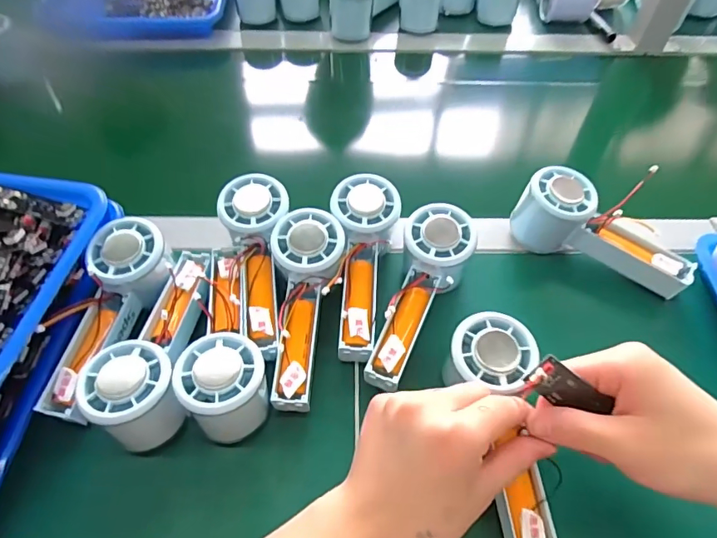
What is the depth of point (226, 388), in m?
0.301
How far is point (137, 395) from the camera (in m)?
0.298
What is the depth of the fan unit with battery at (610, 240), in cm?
41.3
